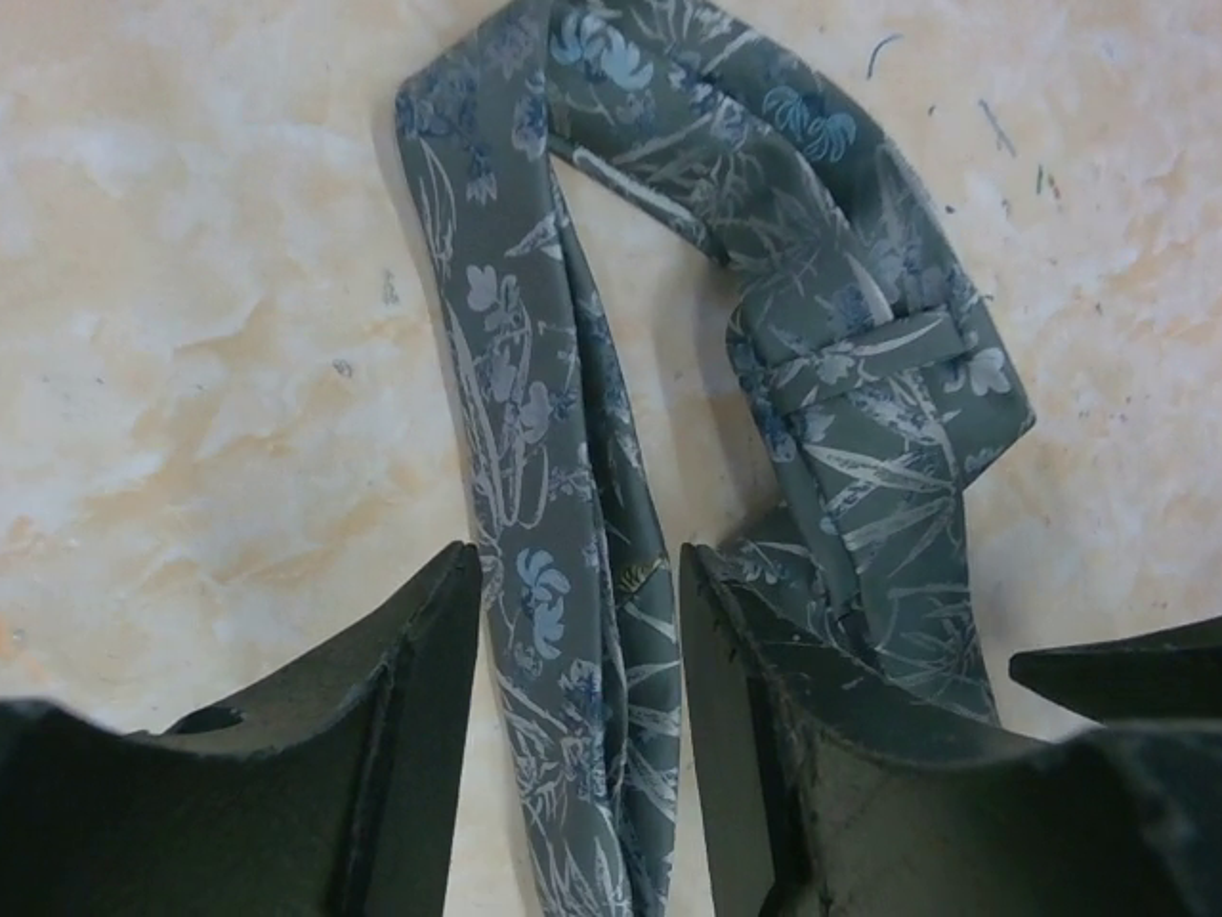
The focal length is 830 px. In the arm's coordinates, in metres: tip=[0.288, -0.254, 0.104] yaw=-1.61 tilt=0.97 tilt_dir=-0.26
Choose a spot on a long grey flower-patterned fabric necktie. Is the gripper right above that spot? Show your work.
Long grey flower-patterned fabric necktie: pixel (638, 86)
Where the gripper would land: (480, 547)
Offset right in the picture ≈ 0.035 m
Offset up in the picture ≈ 0.123 m
Picture right, in the arm's axes = (cos(yaw), sin(yaw)) = (cos(-1.61), sin(-1.61)) = (-0.039, -0.999)
Picture up, in the arm's axes = (-sin(yaw), cos(yaw)) = (0.999, -0.039)
Move = offset right × picture right + offset up × picture up = 0.035 × (-0.039, -0.999) + 0.123 × (0.999, -0.039) = (0.122, -0.040) m
New position = tip + move = (0.288, -0.254) + (0.122, -0.040) = (0.410, -0.294) m
Length of the move = √(0.122² + (-0.040)²) = 0.128 m
Lined up (within 0.02 m)? 0.128 ≥ 0.02, so no
